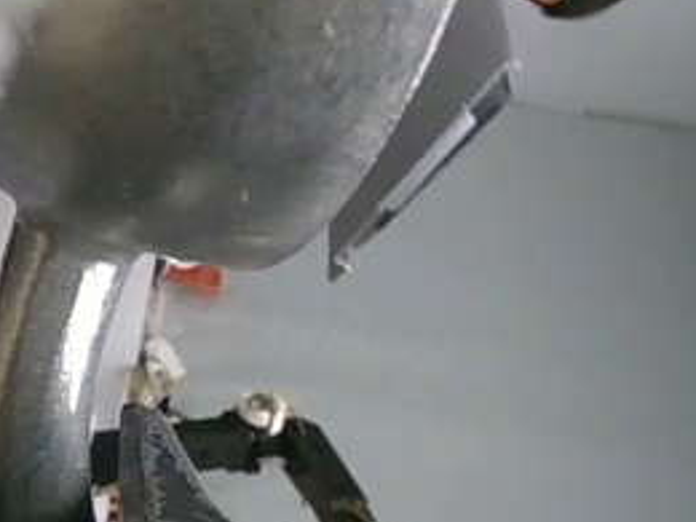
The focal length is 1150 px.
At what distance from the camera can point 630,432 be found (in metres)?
3.415

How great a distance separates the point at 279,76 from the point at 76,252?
0.026 m

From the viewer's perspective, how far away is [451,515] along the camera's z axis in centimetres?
321.7

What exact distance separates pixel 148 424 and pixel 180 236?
3.2 centimetres

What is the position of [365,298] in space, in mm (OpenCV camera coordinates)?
(34, 108, 3442)

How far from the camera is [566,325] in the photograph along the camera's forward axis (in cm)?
352.1

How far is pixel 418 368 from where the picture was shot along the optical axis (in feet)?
11.087

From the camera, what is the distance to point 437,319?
3.451 meters

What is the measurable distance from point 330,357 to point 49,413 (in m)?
3.243

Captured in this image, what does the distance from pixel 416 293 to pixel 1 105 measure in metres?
3.391

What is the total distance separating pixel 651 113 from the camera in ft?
12.687

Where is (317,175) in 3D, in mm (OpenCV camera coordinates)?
(-3, -8, 102)

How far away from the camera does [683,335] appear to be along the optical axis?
3573 millimetres

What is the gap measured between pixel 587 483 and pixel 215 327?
43.25 inches

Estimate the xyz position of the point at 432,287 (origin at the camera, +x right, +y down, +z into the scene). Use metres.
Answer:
(0.227, 0.077, 3.493)

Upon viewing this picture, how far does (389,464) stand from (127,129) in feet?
10.505

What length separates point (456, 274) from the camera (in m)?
3.525

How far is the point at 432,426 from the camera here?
331.4 cm
